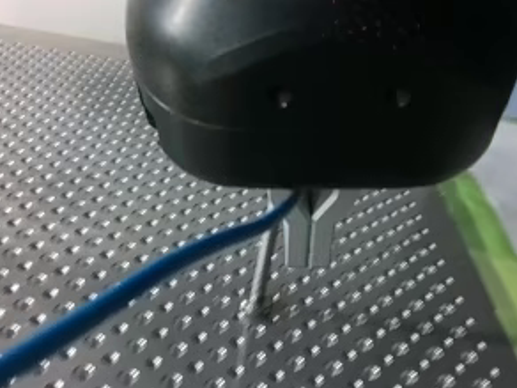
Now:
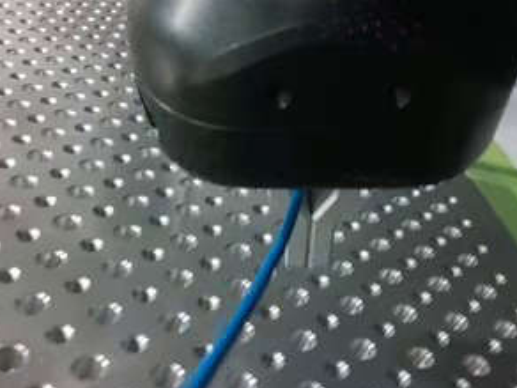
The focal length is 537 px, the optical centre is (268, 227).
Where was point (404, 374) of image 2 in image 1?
out of view
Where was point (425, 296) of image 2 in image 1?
out of view
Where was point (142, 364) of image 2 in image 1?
out of view
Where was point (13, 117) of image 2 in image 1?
[87, 363]
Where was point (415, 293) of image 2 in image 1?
out of view
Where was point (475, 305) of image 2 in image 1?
out of view
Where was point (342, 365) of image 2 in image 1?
out of view
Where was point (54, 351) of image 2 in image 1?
out of view
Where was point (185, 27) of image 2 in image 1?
moved
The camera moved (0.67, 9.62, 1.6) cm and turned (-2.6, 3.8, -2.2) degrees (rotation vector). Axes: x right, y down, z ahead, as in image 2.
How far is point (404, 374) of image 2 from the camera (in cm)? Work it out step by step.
In image 1: out of view, so can't triangulate
Depth ≈ 16.6 cm
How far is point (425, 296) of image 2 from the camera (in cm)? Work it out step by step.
In image 1: out of view, so can't triangulate
Depth ≈ 20.3 cm
